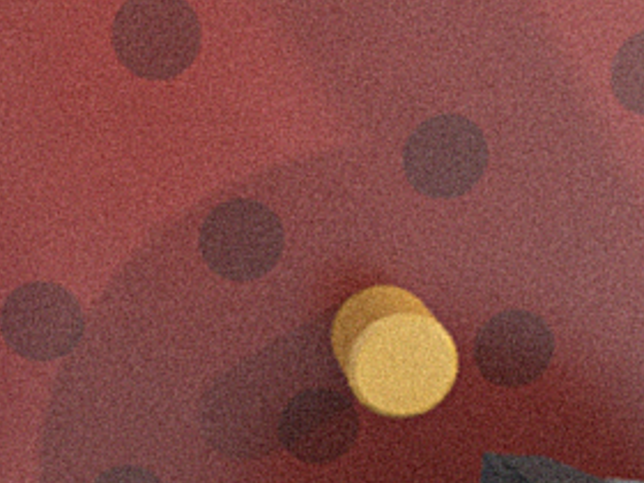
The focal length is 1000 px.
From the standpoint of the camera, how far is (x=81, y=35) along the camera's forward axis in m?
0.220

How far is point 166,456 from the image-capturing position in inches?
9.72

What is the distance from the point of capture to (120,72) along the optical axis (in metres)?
0.223

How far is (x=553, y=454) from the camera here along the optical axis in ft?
0.861

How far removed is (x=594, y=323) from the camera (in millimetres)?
256

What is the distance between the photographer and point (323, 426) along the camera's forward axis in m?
0.251

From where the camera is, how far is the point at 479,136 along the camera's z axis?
24.0 centimetres
